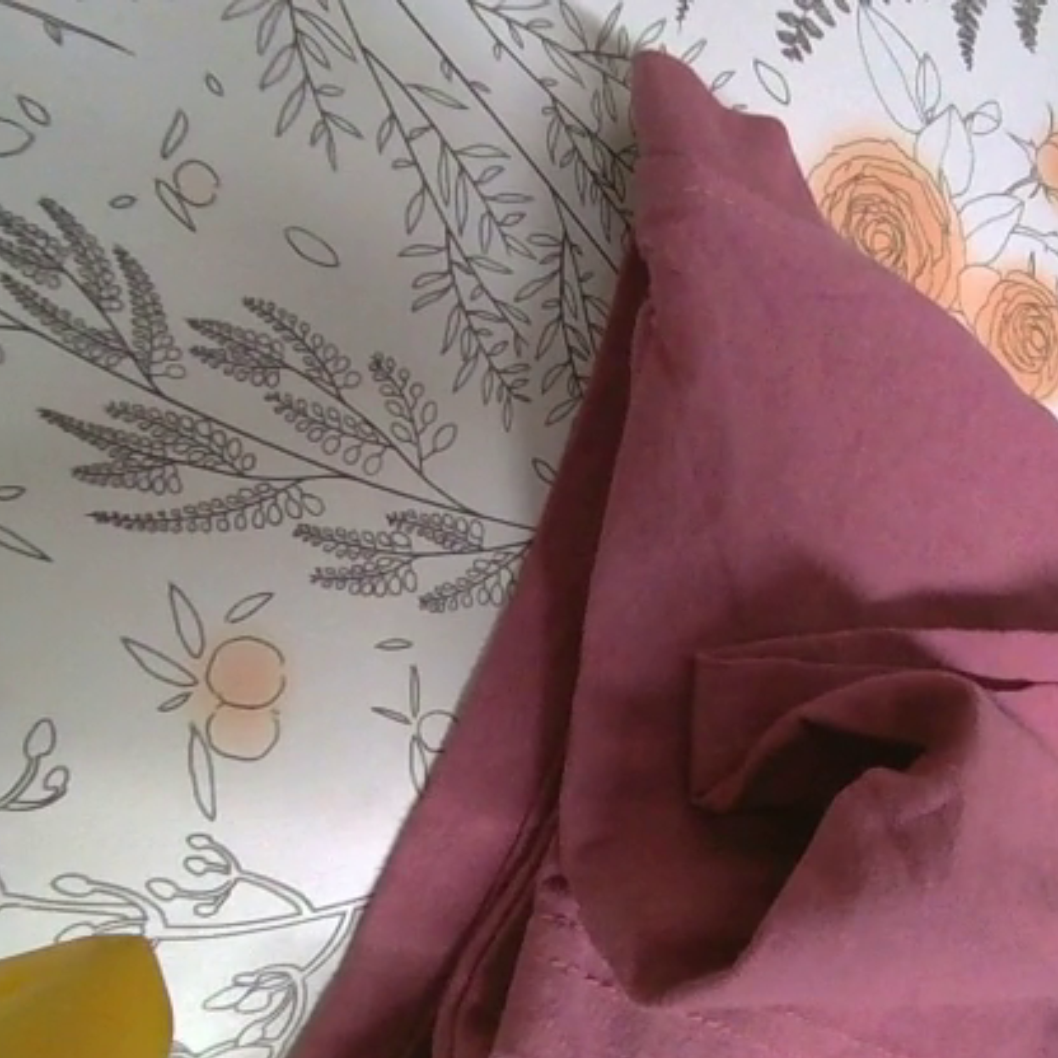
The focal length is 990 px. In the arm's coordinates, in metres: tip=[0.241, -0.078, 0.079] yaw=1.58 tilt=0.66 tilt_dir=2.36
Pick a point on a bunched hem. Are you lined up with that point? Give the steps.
Bunched hem: pixel (835, 1044)
Going straight down, the gripper lands at: (447, 839)
Offset right in the picture ≈ 0.063 m
Offset up in the picture ≈ -0.040 m
Picture right, in the arm's axes = (cos(yaw), sin(yaw)) = (cos(1.58), sin(1.58)) = (-0.009, 1.000)
Picture up, in the arm's axes = (-sin(yaw), cos(yaw)) = (-1.000, -0.009)
Move = offset right × picture right + offset up × picture up = 0.063 × (-0.009, 1.000) + (-0.040) × (-1.000, -0.009) = (0.039, 0.063) m
Target = tip + move = (0.241, -0.078) + (0.039, 0.063) = (0.280, -0.015) m
Length of the move = √(0.039² + 0.063²) = 0.074 m
Lined up (within 0.02 m)? 0.074 ≥ 0.02, so no
